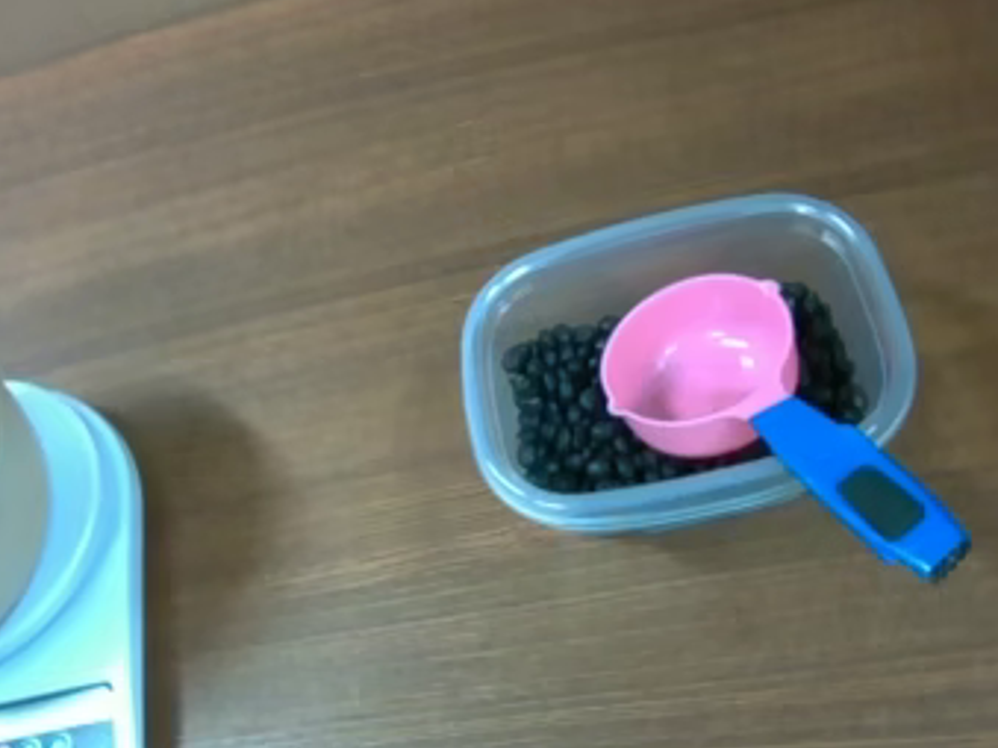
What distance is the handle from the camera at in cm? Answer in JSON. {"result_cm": 29.4}
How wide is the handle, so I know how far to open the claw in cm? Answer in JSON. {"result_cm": 2.5}
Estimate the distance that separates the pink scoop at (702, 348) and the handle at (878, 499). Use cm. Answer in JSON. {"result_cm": 12.0}
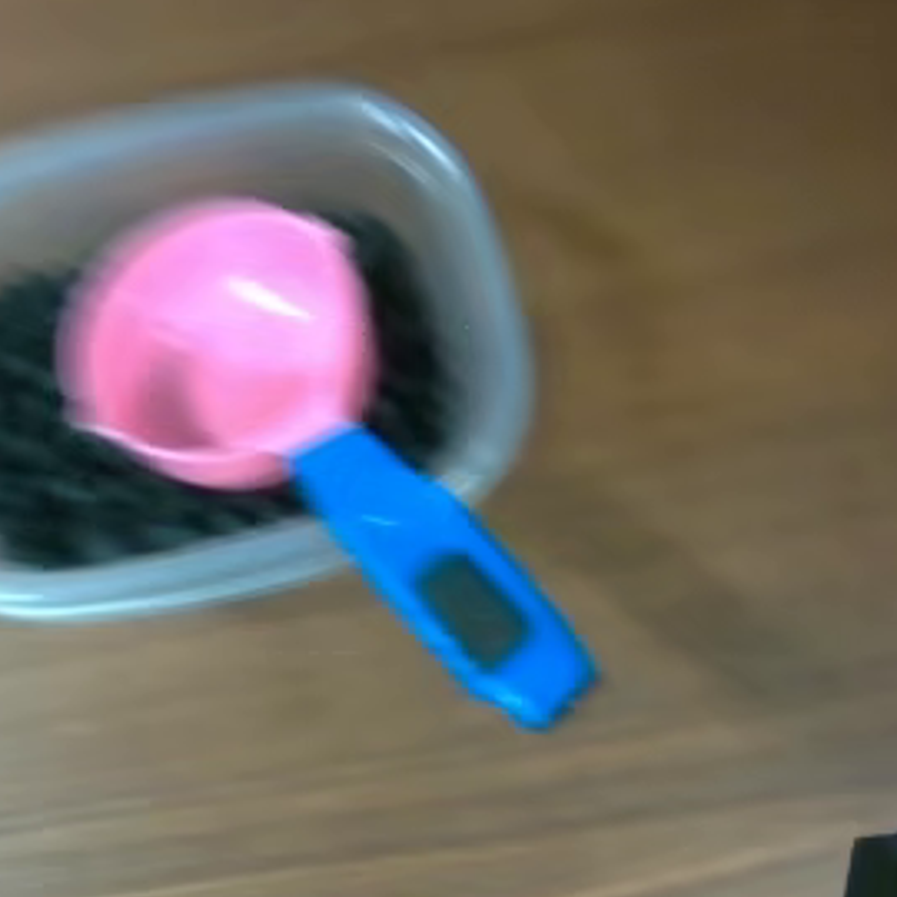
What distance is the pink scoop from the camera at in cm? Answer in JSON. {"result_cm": 29.9}
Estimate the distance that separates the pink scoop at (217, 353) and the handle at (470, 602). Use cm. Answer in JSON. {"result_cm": 11.3}
